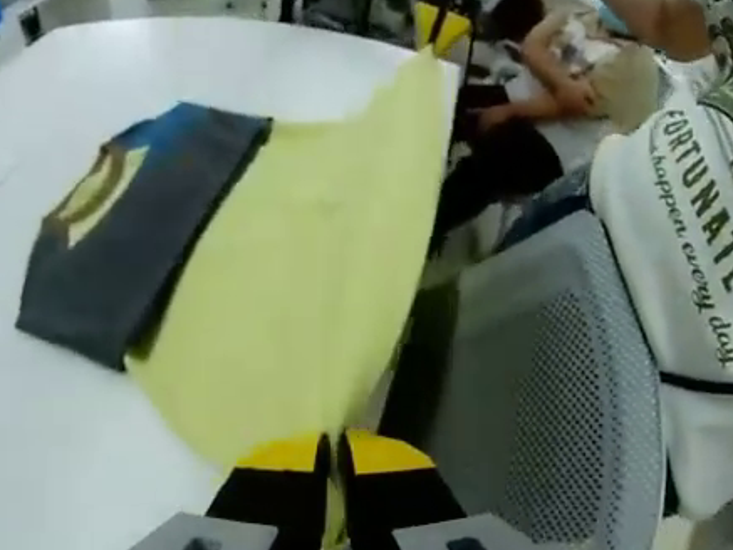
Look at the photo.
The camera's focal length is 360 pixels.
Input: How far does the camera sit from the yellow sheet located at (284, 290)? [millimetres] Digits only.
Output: 276
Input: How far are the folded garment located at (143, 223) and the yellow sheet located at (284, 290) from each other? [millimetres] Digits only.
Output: 158
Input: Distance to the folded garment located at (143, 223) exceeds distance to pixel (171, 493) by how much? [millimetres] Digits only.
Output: 96
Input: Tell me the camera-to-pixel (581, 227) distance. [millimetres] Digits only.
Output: 190
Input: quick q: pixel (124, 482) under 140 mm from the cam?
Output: no
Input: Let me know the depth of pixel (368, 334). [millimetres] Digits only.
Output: 159
